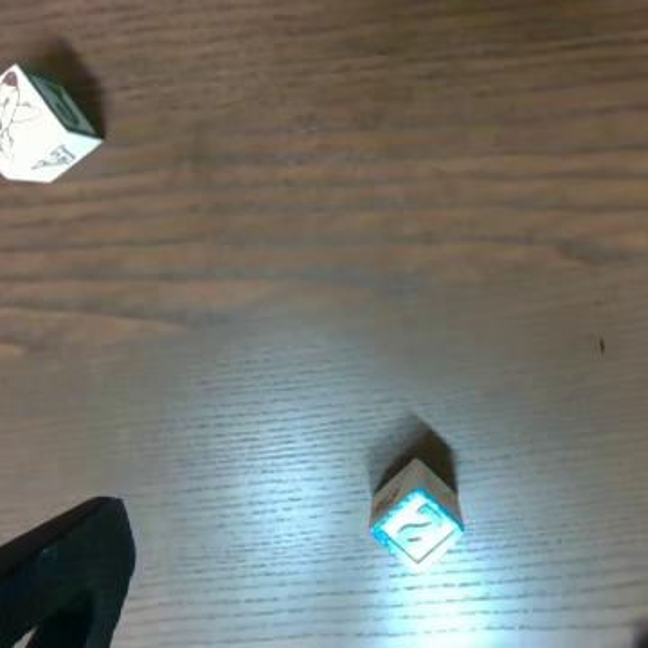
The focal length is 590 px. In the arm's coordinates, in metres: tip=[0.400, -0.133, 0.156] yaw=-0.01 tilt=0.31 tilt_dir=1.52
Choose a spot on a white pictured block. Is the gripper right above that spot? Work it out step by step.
White pictured block: at (27, 123)
Spot straight below the gripper: (386, 346)
Offset right in the picture ~ -0.134 m
Offset up in the picture ~ 0.089 m
Picture right, in the arm's axes = (cos(yaw), sin(yaw)) = (cos(-0.01), sin(-0.01)) = (1.000, -0.010)
Picture up, in the arm's axes = (-sin(yaw), cos(yaw)) = (0.010, 1.000)
Move = offset right * picture right + offset up * picture up = -0.134 * (1.000, -0.010) + 0.089 * (0.010, 1.000) = (-0.133, 0.090) m
Target = tip + move = (0.400, -0.133) + (-0.133, 0.090) = (0.267, -0.043) m
Length of the move = sqrt((-0.133)**2 + 0.090**2) = 0.161 m
Lined up (within 0.02 m)? 0.161 >= 0.02, so no
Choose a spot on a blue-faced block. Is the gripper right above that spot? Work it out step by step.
Blue-faced block: at (416, 513)
Spot straight below the gripper: (386, 346)
Offset right in the picture ~ 0.013 m
Offset up in the picture ~ -0.064 m
Picture right, in the arm's axes = (cos(yaw), sin(yaw)) = (cos(-0.01), sin(-0.01)) = (1.000, -0.010)
Picture up, in the arm's axes = (-sin(yaw), cos(yaw)) = (0.010, 1.000)
Move = offset right * picture right + offset up * picture up = 0.013 * (1.000, -0.010) + (-0.064) * (0.010, 1.000) = (0.012, -0.064) m
Target = tip + move = (0.400, -0.133) + (0.012, -0.064) = (0.412, -0.197) m
Length of the move = sqrt(0.012**2 + (-0.064)**2) = 0.065 m
Lined up (within 0.02 m)? 0.065 >= 0.02, so no
